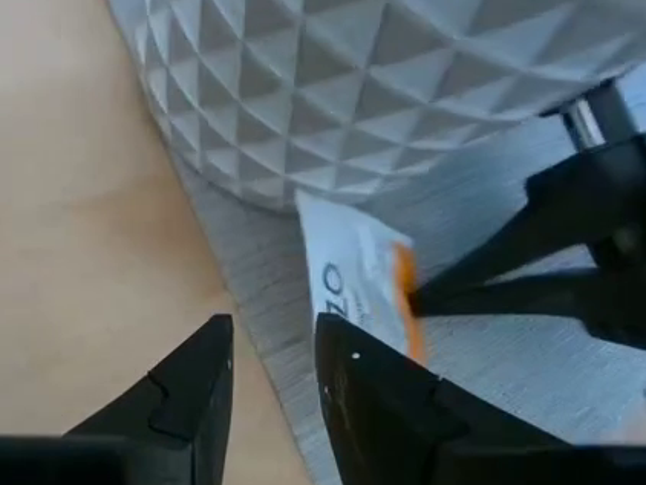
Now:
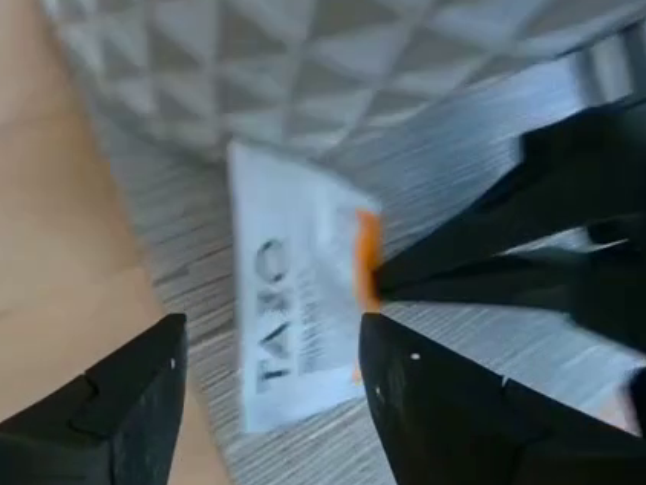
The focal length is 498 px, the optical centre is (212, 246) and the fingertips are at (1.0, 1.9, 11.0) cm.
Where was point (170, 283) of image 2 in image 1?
[250, 305]
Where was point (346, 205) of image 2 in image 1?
[385, 239]
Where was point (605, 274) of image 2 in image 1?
[603, 283]
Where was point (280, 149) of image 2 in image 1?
[333, 196]
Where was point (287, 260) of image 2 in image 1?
[342, 280]
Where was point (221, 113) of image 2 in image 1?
[282, 172]
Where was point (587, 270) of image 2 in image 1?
[589, 281]
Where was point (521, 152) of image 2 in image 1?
[526, 192]
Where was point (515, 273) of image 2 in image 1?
[527, 285]
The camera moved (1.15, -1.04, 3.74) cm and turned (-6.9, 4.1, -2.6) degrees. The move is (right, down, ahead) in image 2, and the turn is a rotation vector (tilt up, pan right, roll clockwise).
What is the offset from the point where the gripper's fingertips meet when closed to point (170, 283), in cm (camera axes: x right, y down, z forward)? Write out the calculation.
Match in image 1: (250, 305)
Lens distortion: small
With the camera's turn undone = (250, 305) rotated by (6.9, -4.1, 2.6) degrees = (213, 246)
Disparity in x = 213 − 170 = 43 px
Pixels from centre = 213 − 212 = 1 px
Depth = (focal length × move right − pixels from centre × move ahead) / disparity = (498 × 1.15 − 1 × 3.74) / 43 = (572.7 − 3.74) / 43 = 568.96 / 43 = 13.2 cm
Right of the camera = (x − centre x) × depth / focal length = (170 − 212) × 13.2 / 498 = -1.1 cm
Down from the camera = (y − centre y) × depth / focal length = (283 − 246) × 13.2 / 498 = 1.0 cm
From the fingertips = (right, down, depth) − fingertips = (-1.1, 1.0, 13.2) − (1.0, 1.9, 11.0) = (-2.1, -0.9, 2.2) cm
Would closing now pinch that exact spot? no
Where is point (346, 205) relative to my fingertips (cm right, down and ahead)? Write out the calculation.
Match in image 1: (385, 239)
Lens distortion: small
With the camera's turn undone = (385, 239) rotated by (6.9, -4.1, 2.6) degrees = (349, 186)
Disparity in y = 186 − 205 = -19 px
Pixels from centre = 186 − 246 = -60 px
Depth = (focal length × move down − pixels from centre × move ahead) / disparity = (498 × (-1.04) − (-60) × 3.74) / (-19) = (-517.92 − (-224.4)) / (-19) = -293.52 / (-19) = 15.4 cm
Right of the camera = (x − centre x) × depth / focal length = (346 − 212) × 15.4 / 498 = 4.1 cm
Down from the camera = (y − centre y) × depth / focal length = (205 − 246) × 15.4 / 498 = -1.3 cm
From the fingertips = (right, down, depth) − fingertips = (4.1, -1.3, 15.4) − (1.0, 1.9, 11.0) = (3.1, -3.2, 4.4) cm
Would closing now pinch that exact spot? no
